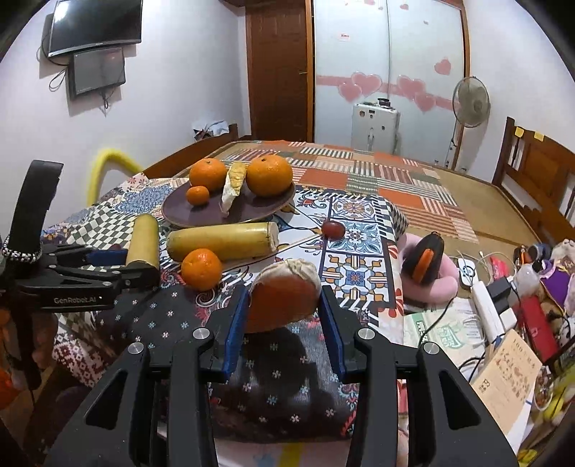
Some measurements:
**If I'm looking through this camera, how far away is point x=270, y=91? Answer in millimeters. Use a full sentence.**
Point x=270, y=91 has a depth from the camera of 2339 millimetres.

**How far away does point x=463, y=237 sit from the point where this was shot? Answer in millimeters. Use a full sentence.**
The depth of point x=463, y=237 is 537 millimetres.

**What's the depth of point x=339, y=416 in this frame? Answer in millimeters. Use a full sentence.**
The scene depth at point x=339, y=416 is 103 millimetres.

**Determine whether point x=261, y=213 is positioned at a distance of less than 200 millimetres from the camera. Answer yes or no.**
No.

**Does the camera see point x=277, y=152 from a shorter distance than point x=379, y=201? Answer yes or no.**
No.

